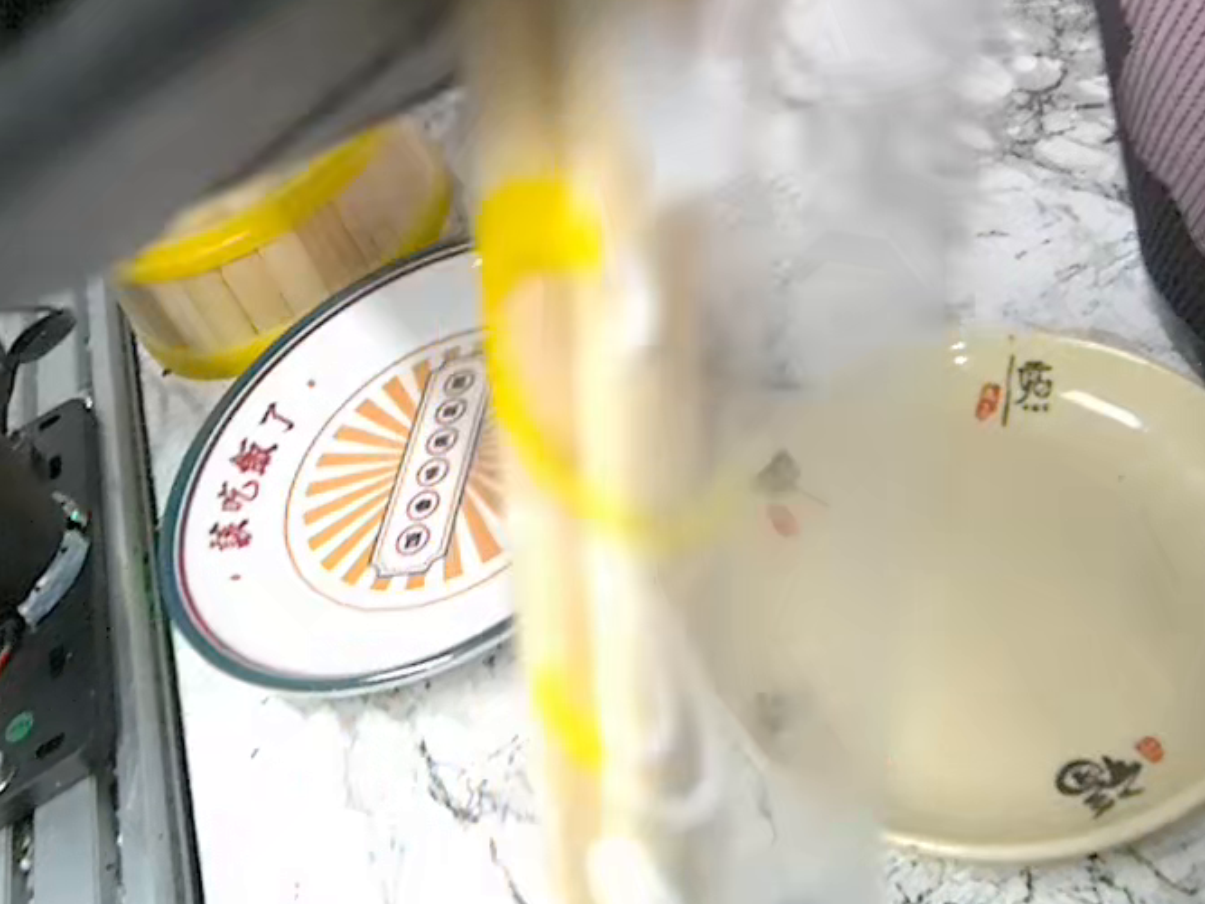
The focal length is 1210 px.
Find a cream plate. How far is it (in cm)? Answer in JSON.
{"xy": [1037, 561], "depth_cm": 32.3}
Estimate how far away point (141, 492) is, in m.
0.51
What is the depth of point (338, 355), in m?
0.50
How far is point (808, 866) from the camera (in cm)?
28.4
